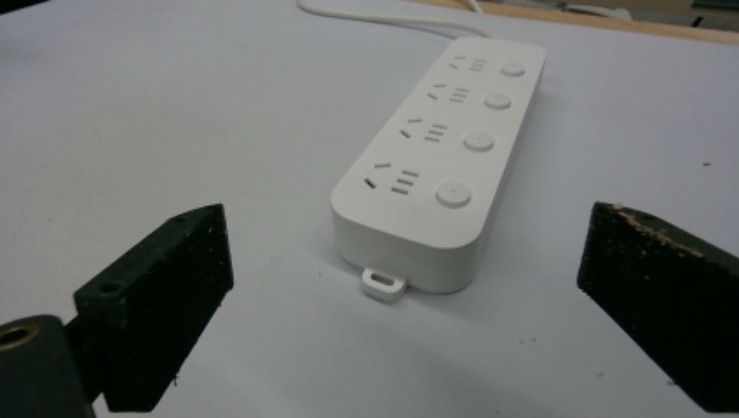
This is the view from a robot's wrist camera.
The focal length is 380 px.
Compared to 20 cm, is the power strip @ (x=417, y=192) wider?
no

